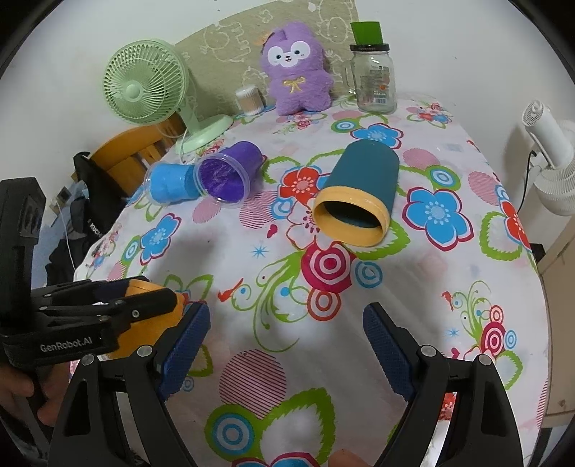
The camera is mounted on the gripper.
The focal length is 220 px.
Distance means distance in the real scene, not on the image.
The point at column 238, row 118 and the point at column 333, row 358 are 57.6cm apart.
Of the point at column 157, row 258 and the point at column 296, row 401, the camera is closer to the point at column 296, row 401.
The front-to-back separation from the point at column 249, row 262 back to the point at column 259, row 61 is 17.7cm.
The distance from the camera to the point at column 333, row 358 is 14.6cm.
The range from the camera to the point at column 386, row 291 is 16.3cm.
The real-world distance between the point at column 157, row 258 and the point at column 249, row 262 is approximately 14.8cm.
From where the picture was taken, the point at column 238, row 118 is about 50.5cm away.
